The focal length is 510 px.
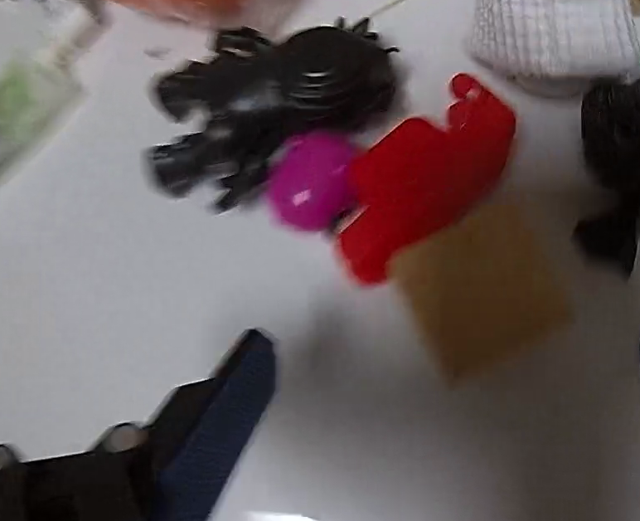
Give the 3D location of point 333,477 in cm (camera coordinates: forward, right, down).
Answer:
(16.0, 0.1, 7.2)

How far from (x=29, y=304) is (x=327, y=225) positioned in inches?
5.70

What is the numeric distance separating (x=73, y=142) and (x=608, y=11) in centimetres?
23.2

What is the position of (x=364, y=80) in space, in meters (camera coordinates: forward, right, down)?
(0.171, 0.014, -0.062)

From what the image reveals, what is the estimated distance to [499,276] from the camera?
6.46 inches

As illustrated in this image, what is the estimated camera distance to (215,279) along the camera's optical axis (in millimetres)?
189

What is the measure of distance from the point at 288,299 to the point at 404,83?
9.5 cm

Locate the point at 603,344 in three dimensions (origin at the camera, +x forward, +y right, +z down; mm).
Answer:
(152, 93, 31)

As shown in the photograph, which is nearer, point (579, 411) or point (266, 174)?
point (579, 411)

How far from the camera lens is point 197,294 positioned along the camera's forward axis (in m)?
0.189

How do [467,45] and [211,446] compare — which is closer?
[211,446]

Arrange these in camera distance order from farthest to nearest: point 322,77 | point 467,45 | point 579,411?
1. point 467,45
2. point 322,77
3. point 579,411

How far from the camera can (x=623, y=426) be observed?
0.143m

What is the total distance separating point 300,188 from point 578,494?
0.446 feet

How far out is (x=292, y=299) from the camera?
0.593 feet

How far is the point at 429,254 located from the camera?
0.552 feet

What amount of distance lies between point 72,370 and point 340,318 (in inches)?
4.54

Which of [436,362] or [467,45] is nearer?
[436,362]

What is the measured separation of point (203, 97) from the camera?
0.184 m

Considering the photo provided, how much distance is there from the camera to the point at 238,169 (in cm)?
17.3

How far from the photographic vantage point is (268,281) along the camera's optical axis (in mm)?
184

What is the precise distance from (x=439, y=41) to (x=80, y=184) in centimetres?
17.3

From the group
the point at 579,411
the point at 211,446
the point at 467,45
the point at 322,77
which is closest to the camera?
the point at 211,446
